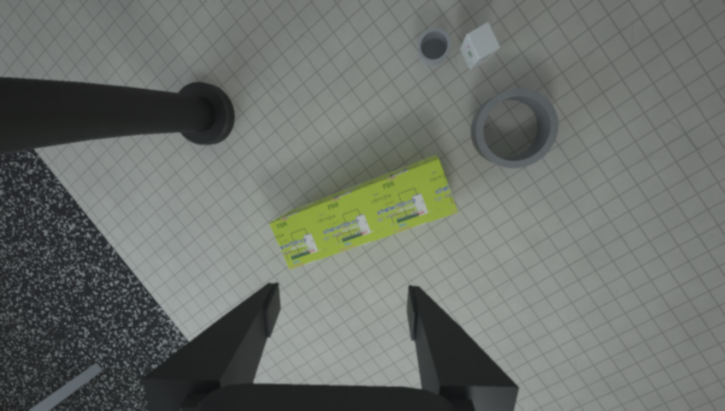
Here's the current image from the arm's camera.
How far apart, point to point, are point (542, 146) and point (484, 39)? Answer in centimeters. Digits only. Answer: 14.3
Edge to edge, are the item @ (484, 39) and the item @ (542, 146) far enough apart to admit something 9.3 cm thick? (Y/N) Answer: N
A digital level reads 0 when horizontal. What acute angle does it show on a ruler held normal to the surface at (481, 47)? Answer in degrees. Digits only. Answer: 90
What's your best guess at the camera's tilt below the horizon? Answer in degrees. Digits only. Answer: 75
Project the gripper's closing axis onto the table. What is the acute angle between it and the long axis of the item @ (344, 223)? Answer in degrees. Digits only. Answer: 23
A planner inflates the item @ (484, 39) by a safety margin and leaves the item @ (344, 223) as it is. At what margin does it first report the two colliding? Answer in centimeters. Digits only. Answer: 11.6
